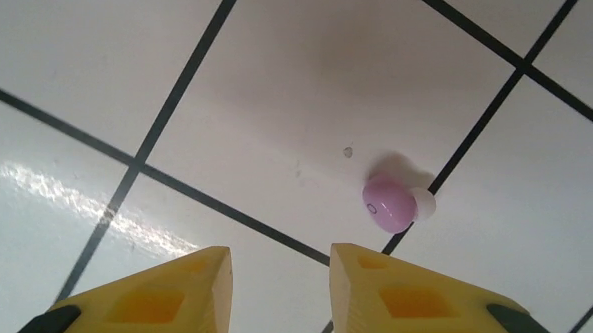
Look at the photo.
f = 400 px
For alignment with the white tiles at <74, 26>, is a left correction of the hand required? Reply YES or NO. YES
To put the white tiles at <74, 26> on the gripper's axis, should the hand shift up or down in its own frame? up
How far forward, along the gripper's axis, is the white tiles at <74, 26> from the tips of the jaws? approximately 5.6 centimetres
